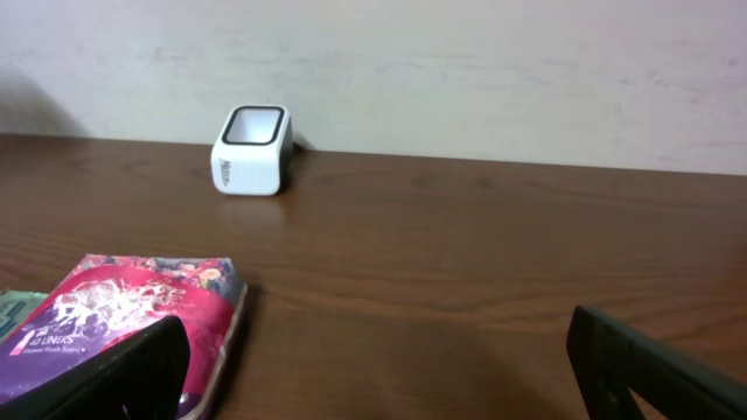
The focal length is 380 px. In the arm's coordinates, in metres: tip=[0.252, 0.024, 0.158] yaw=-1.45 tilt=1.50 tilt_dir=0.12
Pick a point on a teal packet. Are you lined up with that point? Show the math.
Teal packet: pixel (19, 302)
Going straight down, the gripper lands: below the image
Gap right in the image ≈ -0.263 m
Gap up in the image ≈ 0.144 m
Image right, in the arm's axes = (cos(yaw), sin(yaw)) = (cos(-1.45), sin(-1.45)) = (0.121, -0.993)
Image up, in the arm's axes = (-sin(yaw), cos(yaw)) = (0.993, 0.121)
Move = gap right * image right + gap up * image up = -0.263 * (0.121, -0.993) + 0.144 * (0.993, 0.121) = (0.111, 0.279) m
Target = tip + move = (0.252, 0.024) + (0.111, 0.279) = (0.363, 0.303) m
Length of the move = sqrt(0.111^2 + 0.279^2) = 0.300 m
Lined up (within 0.02 m)? 0.300 >= 0.02, so no
